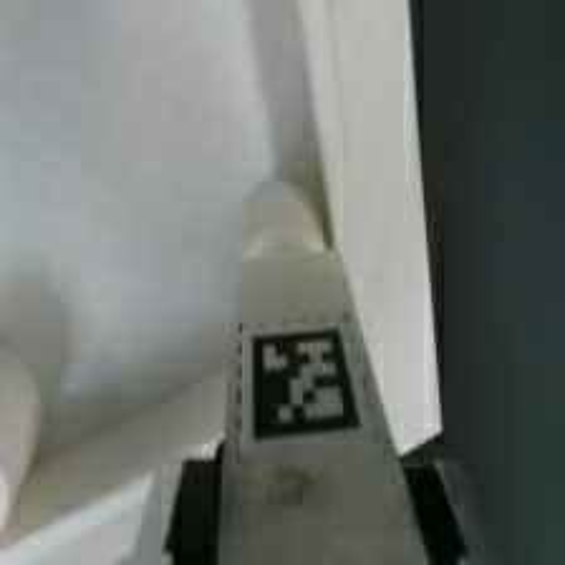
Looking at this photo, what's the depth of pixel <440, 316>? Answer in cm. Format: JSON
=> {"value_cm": 16}
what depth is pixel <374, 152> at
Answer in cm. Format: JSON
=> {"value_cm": 12}
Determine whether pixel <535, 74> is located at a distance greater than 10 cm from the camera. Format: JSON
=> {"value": true}
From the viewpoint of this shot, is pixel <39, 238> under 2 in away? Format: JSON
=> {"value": false}
